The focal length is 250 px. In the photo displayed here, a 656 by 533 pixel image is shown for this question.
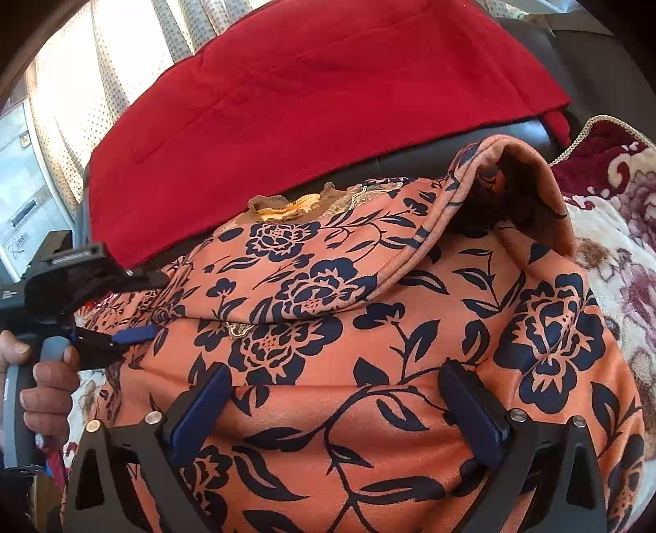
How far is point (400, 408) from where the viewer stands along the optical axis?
0.088 metres

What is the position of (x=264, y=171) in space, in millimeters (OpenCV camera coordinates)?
(-119, -203, 403)

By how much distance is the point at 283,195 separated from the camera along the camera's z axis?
16.01 inches

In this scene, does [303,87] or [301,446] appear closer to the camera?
[301,446]

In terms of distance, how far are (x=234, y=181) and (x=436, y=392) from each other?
47.0cm

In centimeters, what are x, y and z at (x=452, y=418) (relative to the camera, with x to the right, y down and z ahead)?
(4.8, 5.3, 8.2)

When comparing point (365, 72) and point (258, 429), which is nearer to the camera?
point (258, 429)

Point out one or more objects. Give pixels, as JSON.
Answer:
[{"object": "curtain", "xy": [82, 82]}, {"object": "lace-trimmed neckline", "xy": [287, 207]}]

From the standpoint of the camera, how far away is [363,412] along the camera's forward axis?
0.090m

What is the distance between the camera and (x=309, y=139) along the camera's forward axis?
1.197 feet

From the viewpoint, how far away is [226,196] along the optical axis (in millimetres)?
437

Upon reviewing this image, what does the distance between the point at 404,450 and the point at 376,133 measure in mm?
398

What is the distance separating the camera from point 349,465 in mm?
84

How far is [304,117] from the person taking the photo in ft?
1.163

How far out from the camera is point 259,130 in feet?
1.251

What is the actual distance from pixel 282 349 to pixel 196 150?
1.685ft

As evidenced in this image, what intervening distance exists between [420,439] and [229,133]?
0.534 m

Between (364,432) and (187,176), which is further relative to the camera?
(187,176)
